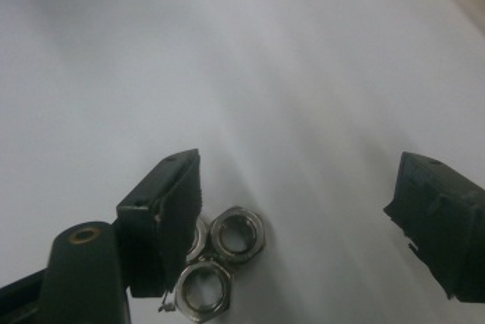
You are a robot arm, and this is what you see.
<question>How wide does the nut @ column 237, row 237 measure? Tell me briefly.</question>
<answer>I'd say 22 millimetres.</answer>
<question>i need the depth for the nut @ column 237, row 237
Tell me briefly.</question>
<answer>It's roughly 128 millimetres from the lens.</answer>
